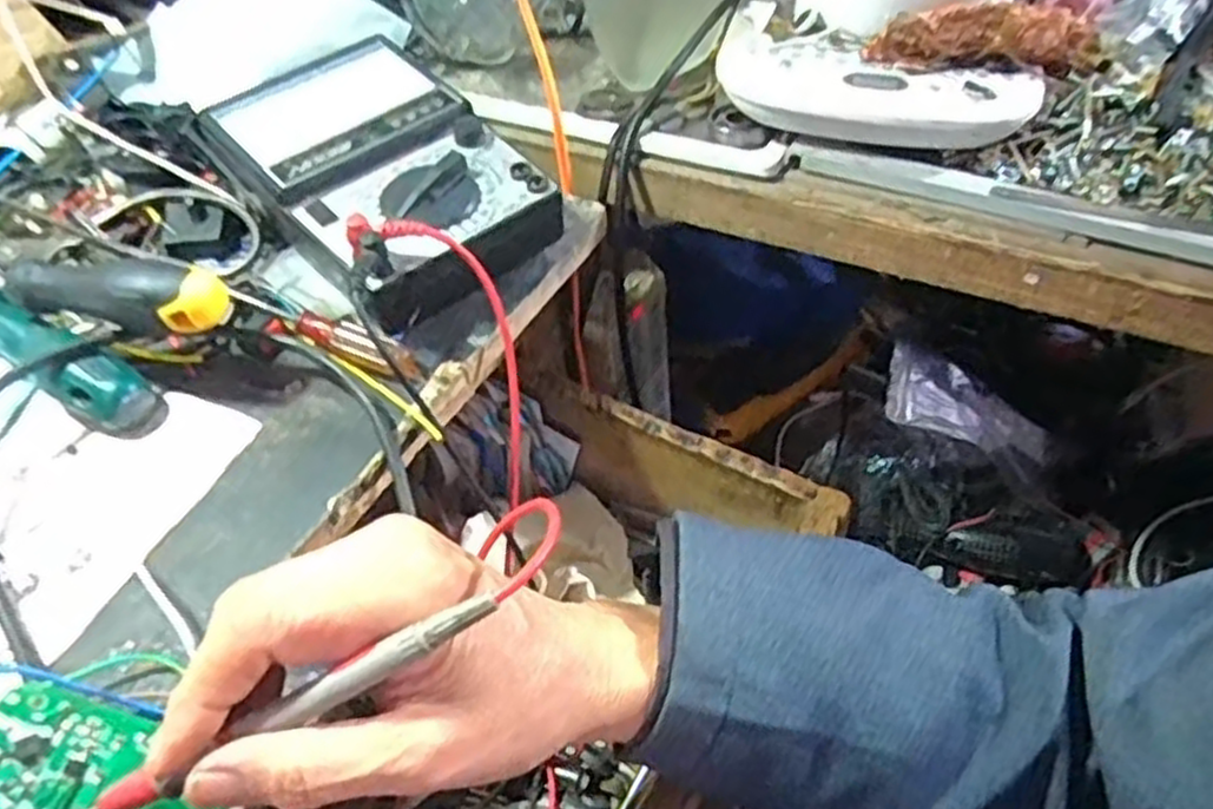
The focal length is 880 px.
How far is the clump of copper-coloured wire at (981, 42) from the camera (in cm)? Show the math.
Edge pixels: (867, 42), (1102, 51)
True size ≈ 12.3 cm
Apparent size = √((1102 - 867)² + (51 - 42)²) = 235 px
Distance from the camera = focal length · true size / apparent size = 880 · 12.3 / 235 = 46.1 cm
